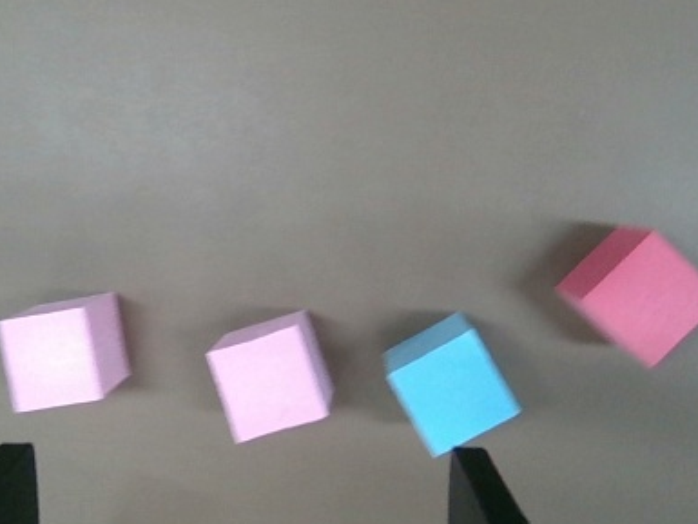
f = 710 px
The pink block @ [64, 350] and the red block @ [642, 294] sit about 364 mm from each other.
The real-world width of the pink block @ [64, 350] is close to 83 mm.
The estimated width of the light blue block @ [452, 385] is 62 mm.
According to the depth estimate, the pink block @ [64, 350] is 460 mm from the camera.
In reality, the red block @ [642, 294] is 77 mm wide.
